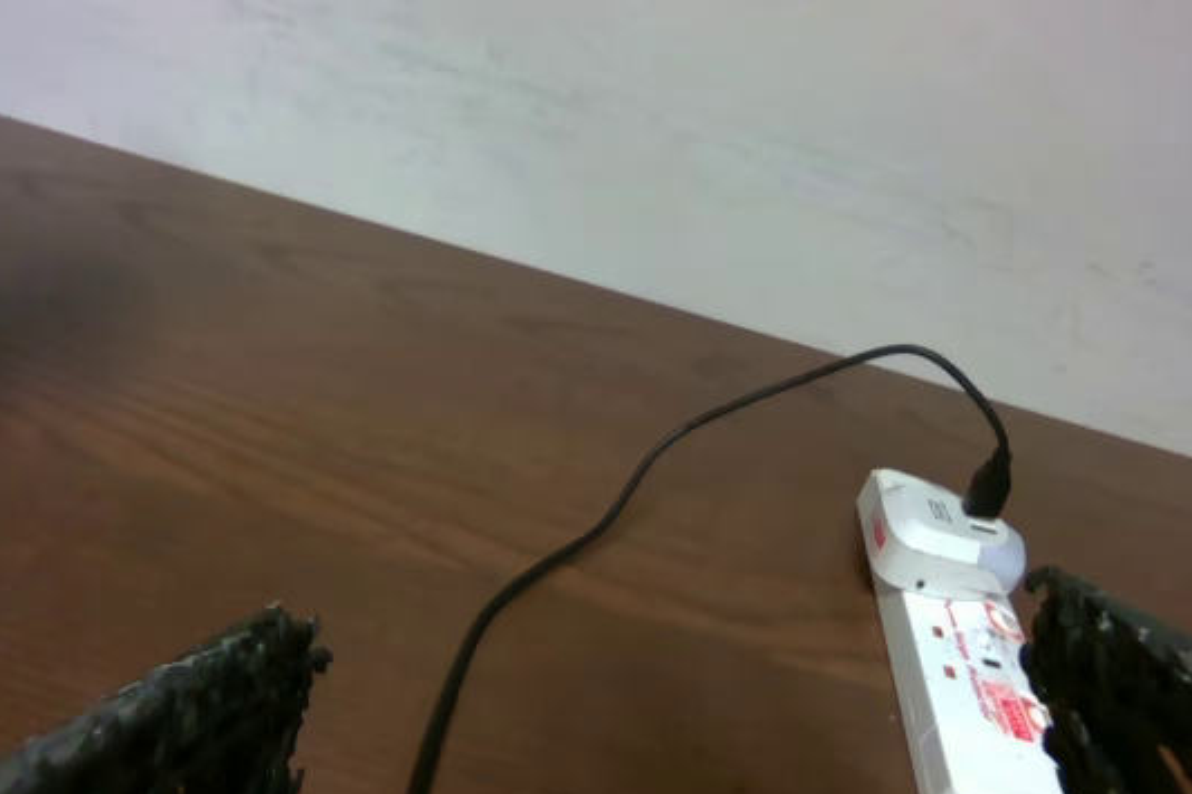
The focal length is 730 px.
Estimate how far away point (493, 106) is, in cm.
56.7
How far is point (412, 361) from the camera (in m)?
0.433
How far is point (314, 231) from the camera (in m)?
0.548
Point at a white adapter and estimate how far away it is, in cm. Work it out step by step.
Location: (947, 558)
Opposite edges: (889, 652), (1018, 626)
Span in pixels = √((1018 - 889)² + (652 - 626)²) = 132 px
Physical span ≈ 5.8 cm
Depth = focal length × physical span / span in pixels = 730 × 5.8 / 132 = 32.1 cm
